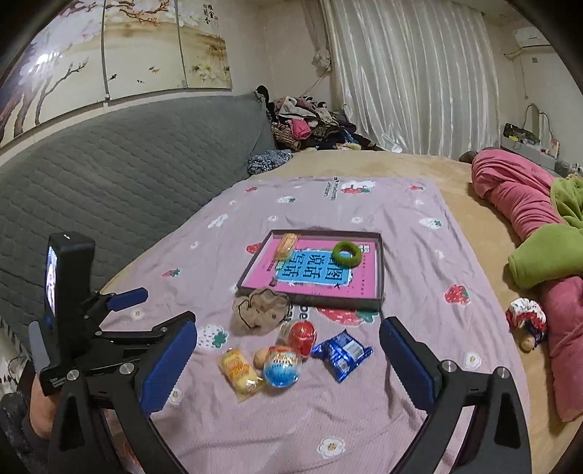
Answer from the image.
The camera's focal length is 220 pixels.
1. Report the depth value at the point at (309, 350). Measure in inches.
Depth: 12.5 inches.
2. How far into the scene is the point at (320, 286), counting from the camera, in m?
0.472 metres or so.
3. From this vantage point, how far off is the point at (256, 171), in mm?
The point at (256, 171) sits about 1347 millimetres away.
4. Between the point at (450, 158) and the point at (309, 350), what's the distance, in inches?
~113.6 inches
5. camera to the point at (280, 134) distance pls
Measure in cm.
Its depth is about 172.0 centimetres.
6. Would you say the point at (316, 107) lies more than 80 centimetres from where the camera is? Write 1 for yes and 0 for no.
1
